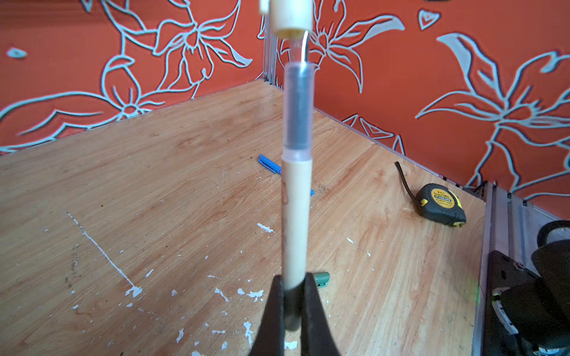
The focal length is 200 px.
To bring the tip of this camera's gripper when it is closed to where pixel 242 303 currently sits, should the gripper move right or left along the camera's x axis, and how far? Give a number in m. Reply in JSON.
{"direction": "left", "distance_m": 0.057}

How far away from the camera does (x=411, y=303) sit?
27.3 cm

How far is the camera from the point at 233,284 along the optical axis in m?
0.261

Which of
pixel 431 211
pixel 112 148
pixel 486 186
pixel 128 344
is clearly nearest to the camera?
pixel 128 344

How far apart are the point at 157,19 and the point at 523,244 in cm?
85.9

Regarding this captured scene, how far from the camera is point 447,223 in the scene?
0.368 metres

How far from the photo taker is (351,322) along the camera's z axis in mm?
249

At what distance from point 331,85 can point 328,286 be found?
1.804 ft

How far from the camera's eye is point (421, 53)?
1.516ft

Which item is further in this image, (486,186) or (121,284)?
(486,186)

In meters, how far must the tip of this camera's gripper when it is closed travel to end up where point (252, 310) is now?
0.191

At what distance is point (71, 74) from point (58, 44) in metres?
0.047

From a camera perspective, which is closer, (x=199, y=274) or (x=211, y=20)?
(x=199, y=274)

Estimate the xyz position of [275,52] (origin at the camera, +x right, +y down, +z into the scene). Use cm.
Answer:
(-5.3, -39.8, 71.7)

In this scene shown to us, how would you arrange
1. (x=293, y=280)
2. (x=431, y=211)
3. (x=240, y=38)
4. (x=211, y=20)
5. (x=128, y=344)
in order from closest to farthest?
(x=293, y=280) < (x=128, y=344) < (x=431, y=211) < (x=211, y=20) < (x=240, y=38)

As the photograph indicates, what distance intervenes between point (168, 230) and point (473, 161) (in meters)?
0.665

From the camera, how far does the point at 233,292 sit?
255mm

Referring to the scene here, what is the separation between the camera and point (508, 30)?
0.366 meters

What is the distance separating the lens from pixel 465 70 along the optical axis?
0.426 m

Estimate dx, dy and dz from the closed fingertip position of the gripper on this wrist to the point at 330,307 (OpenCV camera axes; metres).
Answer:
(0.053, 0.114, 0.163)

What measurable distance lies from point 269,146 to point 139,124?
30.0 centimetres

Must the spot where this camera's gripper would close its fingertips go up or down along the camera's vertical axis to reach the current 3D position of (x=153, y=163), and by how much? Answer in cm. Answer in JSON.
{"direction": "up", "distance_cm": 6.5}

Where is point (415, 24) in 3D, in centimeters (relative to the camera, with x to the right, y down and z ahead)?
(28.2, -30.6, 44.7)

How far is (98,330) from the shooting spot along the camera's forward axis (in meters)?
0.215

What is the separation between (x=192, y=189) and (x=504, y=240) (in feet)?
1.891

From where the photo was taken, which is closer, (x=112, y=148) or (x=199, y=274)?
(x=199, y=274)

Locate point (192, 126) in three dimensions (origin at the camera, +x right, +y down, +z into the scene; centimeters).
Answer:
(-23.3, -9.9, 47.7)
